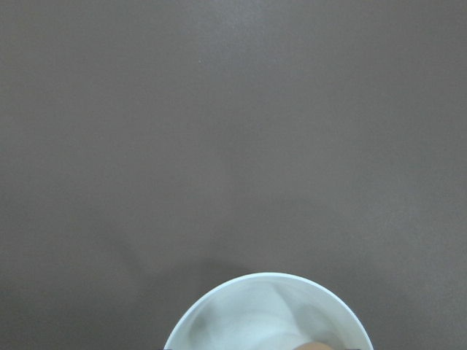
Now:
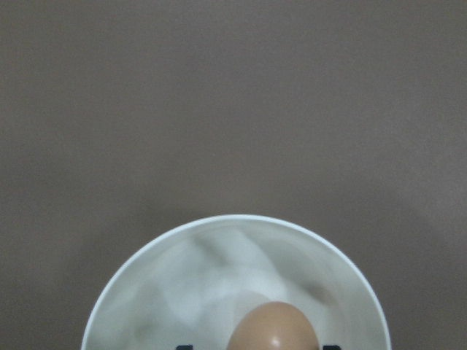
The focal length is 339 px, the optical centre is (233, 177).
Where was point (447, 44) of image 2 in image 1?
[441, 169]
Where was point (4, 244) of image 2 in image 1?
[96, 269]
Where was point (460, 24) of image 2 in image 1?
[451, 157]
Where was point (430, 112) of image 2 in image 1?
[426, 217]
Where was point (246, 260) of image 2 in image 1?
[279, 310]
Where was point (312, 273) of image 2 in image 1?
[329, 326]
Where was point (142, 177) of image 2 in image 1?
[209, 233]
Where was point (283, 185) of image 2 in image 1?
[312, 255]
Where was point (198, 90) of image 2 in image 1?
[260, 175]
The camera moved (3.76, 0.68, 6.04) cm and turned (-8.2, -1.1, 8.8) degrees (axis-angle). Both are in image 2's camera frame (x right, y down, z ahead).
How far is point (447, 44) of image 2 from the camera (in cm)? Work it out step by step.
Match in image 1: (441, 169)
Lens distortion: small
Without the rotation = (441, 169) rotated by (8.2, 1.1, -8.8) degrees = (447, 86)
Shift in y = 86 − 44 = 42 px
Pixels from centre = 86 − 177 = -91 px
Depth = (focal length × move down − pixels from centre × move ahead) / shift = (339 × 0.68 − (-91) × 6.04) / 42 = (230.52 − (-549.64)) / 42 = 780.16 / 42 = 18.6 cm
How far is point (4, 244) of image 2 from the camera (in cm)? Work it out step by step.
Match in image 1: (96, 269)
Lens distortion: small
Without the rotation = (96, 269) rotated by (8.2, 1.1, -8.8) degrees = (119, 237)
Shift in x = 119 − 4 = 115 px
Pixels from centre = 119 − 233 = -114 px
Depth = (focal length × move right − pixels from centre × move ahead) / shift = (339 × 3.76 − (-114) × 6.04) / 115 = (1274.64 − (-688.56)) / 115 = 1963.2 / 115 = 17.1 cm
